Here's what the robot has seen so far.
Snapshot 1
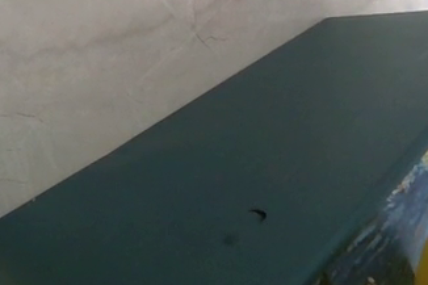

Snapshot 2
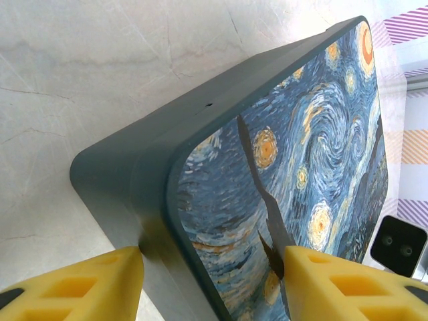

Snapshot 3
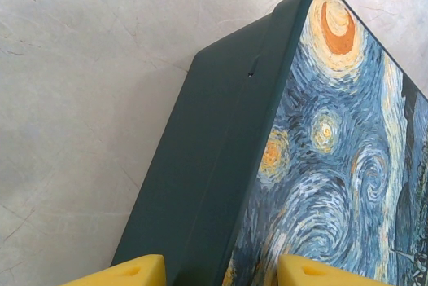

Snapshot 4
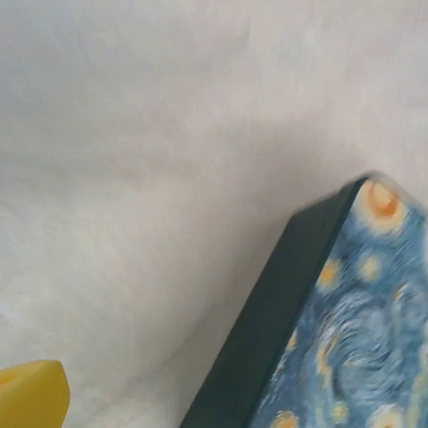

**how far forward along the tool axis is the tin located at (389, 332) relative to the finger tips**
0.080 metres

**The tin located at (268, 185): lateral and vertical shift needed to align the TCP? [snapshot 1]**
0.021 metres right / 0.009 metres up

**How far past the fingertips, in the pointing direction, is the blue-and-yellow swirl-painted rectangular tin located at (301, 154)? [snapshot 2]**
0.024 metres

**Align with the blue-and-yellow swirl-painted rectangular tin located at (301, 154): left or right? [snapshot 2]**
right

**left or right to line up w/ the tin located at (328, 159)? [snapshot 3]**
right

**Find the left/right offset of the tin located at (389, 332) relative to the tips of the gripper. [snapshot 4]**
0.065 metres right

